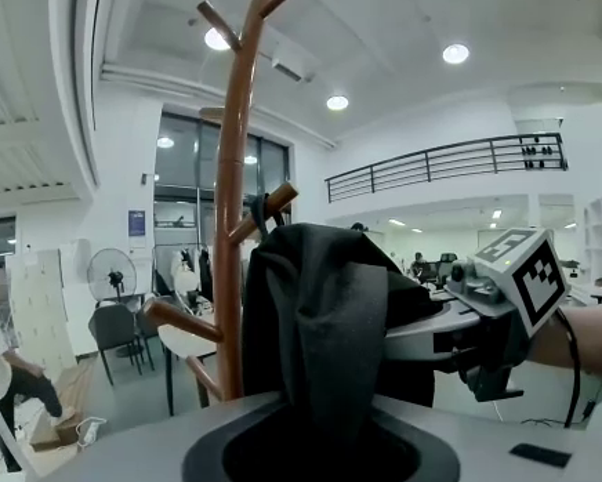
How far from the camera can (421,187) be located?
464.3cm

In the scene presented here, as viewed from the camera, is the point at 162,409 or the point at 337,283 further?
the point at 162,409

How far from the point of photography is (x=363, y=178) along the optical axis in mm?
5693

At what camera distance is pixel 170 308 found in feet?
0.551

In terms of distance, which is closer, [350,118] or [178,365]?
[178,365]

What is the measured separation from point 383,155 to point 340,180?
1.428m

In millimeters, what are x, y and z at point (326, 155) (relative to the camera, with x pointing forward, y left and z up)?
(6594, -786, 2751)

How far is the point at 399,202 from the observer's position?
16.460ft

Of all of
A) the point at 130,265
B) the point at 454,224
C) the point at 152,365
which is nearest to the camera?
the point at 152,365

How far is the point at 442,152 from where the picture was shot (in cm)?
427.8

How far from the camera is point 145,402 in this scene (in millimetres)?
1263

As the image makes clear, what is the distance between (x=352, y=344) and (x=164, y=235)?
4647 millimetres

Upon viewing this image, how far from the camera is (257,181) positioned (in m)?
5.429

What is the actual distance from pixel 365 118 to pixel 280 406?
6615 mm

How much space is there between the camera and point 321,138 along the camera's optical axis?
6024 mm

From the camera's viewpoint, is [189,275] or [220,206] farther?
[189,275]

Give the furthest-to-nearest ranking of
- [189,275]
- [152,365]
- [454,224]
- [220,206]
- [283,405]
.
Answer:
[454,224], [152,365], [189,275], [220,206], [283,405]

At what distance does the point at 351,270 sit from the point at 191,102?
18.149 ft

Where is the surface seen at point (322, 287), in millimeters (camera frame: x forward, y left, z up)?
(99, -10, -23)

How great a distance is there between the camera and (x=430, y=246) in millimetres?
5480

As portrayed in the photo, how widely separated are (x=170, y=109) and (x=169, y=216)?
2374 mm

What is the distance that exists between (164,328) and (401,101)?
20.880 feet

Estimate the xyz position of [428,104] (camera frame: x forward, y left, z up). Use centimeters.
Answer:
(438.9, -304.8, 353.5)
